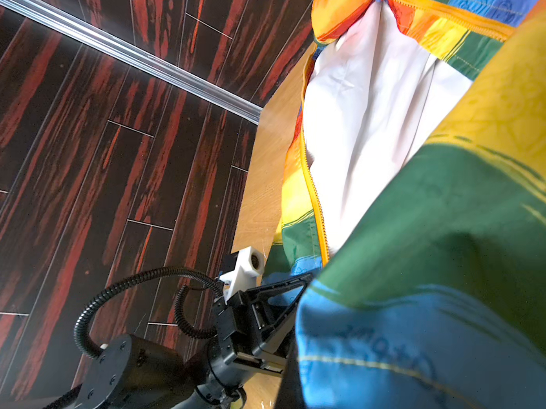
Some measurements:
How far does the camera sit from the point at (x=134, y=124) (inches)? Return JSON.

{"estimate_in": 31.0}

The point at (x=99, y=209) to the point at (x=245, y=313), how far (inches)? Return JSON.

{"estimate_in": 24.1}

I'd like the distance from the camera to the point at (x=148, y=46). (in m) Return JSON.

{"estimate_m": 0.770}

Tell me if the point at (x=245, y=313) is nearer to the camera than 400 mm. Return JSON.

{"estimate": true}

